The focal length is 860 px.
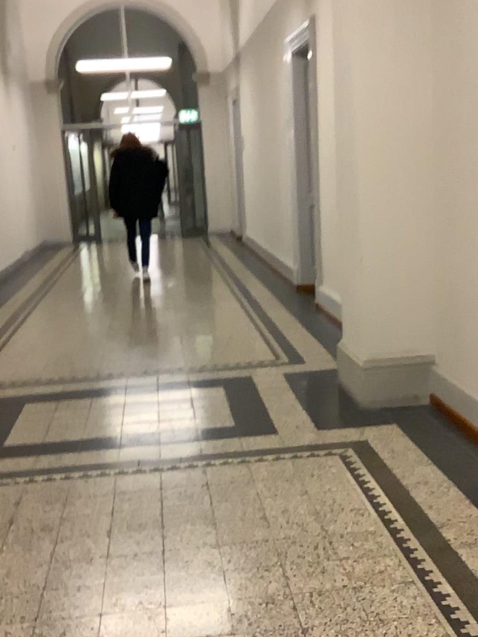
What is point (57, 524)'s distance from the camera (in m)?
3.41

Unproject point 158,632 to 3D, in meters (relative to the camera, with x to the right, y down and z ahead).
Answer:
(-0.24, 0.94, 2.58)

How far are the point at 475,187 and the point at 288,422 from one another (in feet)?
4.71

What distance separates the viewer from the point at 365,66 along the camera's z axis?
14.7 feet

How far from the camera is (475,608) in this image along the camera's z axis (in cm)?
258

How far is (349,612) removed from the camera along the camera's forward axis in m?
2.62

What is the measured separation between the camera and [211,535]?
10.6 feet

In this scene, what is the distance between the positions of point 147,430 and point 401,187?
5.95ft

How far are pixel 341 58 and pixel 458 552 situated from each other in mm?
2851

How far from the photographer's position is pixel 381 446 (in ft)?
13.4

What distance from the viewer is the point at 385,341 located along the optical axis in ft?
15.3

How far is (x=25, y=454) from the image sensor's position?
4172 millimetres

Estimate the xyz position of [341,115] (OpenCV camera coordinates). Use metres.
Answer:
(0.56, -1.12, 4.74)

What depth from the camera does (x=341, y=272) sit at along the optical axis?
4774 mm

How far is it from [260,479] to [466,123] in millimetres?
1917

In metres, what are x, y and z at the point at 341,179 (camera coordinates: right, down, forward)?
(0.57, -0.77, 4.77)
